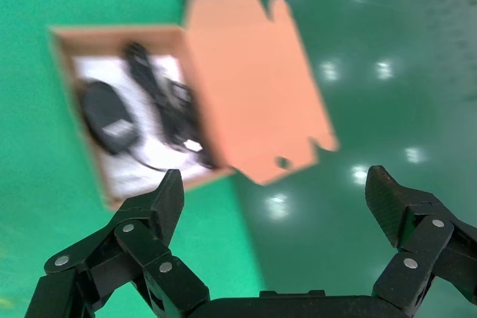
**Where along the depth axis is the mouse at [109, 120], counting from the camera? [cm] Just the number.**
40.1

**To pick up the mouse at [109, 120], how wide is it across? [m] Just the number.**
0.056

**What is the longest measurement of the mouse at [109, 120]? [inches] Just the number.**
4.1

